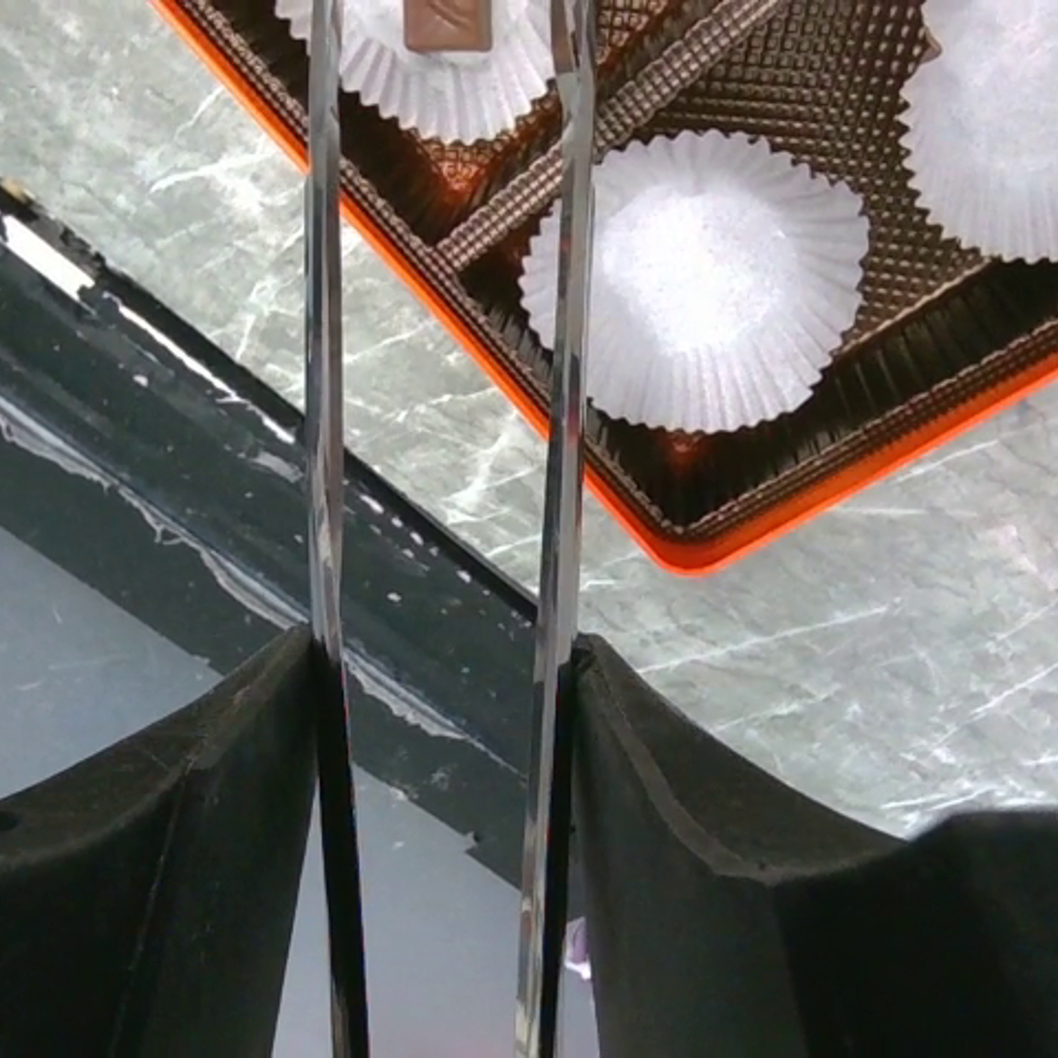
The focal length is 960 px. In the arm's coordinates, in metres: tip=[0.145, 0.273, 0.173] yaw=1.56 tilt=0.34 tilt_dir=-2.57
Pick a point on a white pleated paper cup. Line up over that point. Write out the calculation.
White pleated paper cup: at (732, 236)
Spot straight below the gripper: (554, 329)
Error right in the picture ≈ 0.045 m
Error up in the picture ≈ 0.021 m
Picture right, in the arm's axes = (cos(yaw), sin(yaw)) = (cos(1.56), sin(1.56)) = (0.011, 1.000)
Picture up, in the arm's axes = (-sin(yaw), cos(yaw)) = (-1.000, 0.011)
Move = error right × picture right + error up × picture up = 0.045 × (0.011, 1.000) + 0.021 × (-1.000, 0.011) = (-0.021, 0.045) m
Target = tip + move = (0.145, 0.273) + (-0.021, 0.045) = (0.124, 0.318) m
Distance to move = √((-0.021)² + 0.045²) = 0.050 m
Lined up before the move (within 0.02 m)? 0.050 ≥ 0.02, so no
